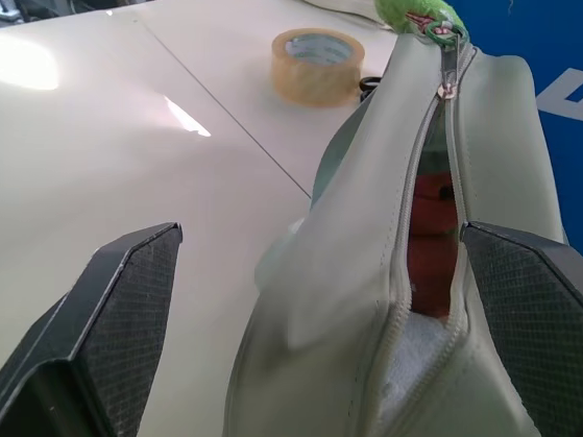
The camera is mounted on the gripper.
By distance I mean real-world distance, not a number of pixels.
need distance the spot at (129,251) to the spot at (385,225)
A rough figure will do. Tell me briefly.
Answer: Roughly 7 centimetres in a straight line.
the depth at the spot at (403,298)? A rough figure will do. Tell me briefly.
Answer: About 9 centimetres.
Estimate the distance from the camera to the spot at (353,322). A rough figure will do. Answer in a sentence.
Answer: That's 9 centimetres.
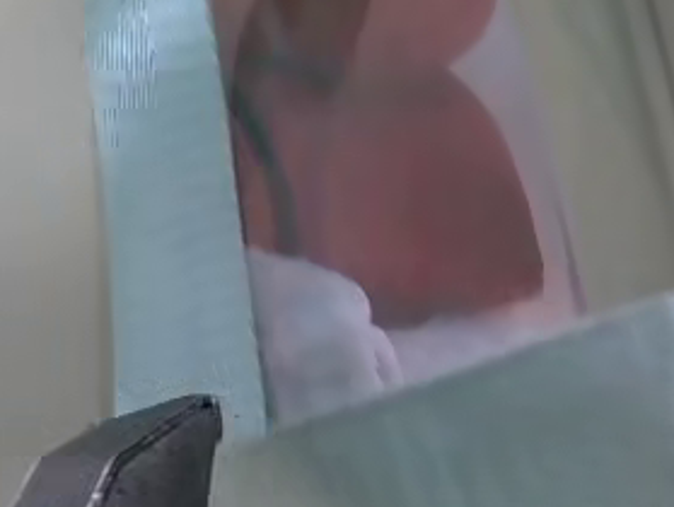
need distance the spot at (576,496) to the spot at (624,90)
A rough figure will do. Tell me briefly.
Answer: Roughly 4 centimetres in a straight line.
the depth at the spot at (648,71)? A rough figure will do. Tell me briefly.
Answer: About 8 centimetres.
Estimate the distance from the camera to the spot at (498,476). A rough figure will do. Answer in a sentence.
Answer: That's 9 centimetres.
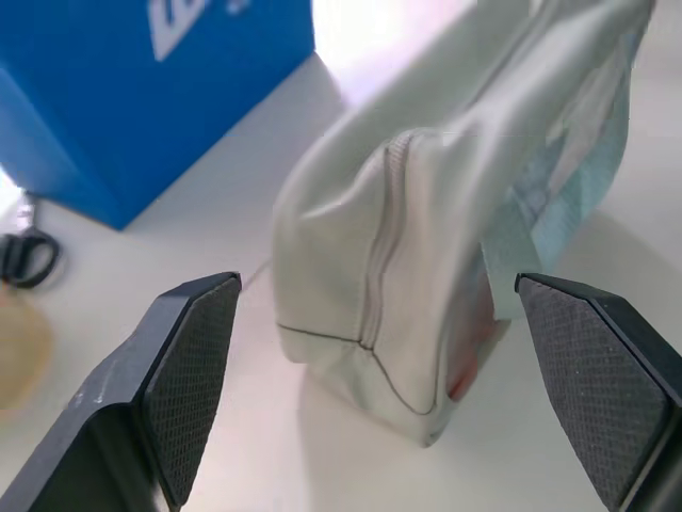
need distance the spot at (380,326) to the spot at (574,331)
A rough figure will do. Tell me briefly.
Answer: Roughly 10 centimetres in a straight line.
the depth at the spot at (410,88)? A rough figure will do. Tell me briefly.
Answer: About 18 centimetres.
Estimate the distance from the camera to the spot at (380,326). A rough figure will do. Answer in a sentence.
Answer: That's 17 centimetres.
